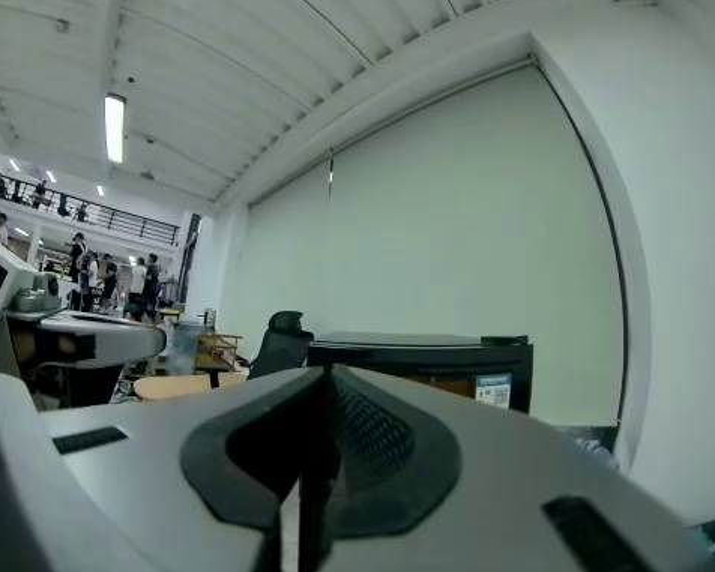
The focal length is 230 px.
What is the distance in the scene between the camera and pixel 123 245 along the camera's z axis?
429.7cm

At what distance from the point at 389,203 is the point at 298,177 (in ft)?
4.28

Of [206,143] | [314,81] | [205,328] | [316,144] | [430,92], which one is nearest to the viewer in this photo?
[430,92]

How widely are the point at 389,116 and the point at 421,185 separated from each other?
71.5cm

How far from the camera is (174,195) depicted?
110.16 inches

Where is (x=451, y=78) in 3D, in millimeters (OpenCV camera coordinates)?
(671, -1353, 1102)

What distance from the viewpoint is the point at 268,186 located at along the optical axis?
2489mm

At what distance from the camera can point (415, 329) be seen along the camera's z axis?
4.180ft

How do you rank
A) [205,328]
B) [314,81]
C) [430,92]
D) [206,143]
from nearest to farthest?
[430,92], [314,81], [206,143], [205,328]

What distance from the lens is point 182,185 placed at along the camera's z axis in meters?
2.76

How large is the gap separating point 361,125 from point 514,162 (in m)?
1.22

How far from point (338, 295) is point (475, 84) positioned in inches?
69.44

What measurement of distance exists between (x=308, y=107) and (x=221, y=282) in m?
2.42

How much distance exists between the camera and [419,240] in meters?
1.30

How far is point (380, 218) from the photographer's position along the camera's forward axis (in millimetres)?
1494

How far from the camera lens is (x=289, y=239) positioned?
2.15m

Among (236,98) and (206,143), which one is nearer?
(236,98)

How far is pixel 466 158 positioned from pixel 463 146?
9.1cm

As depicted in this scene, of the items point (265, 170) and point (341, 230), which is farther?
point (265, 170)

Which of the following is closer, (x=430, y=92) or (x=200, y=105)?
(x=430, y=92)

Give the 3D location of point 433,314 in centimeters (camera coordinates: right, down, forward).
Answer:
(41.1, 15.8, 121.6)

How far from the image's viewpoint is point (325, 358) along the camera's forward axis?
360 millimetres

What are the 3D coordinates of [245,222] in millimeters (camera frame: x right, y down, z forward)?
(-1627, -899, 2962)
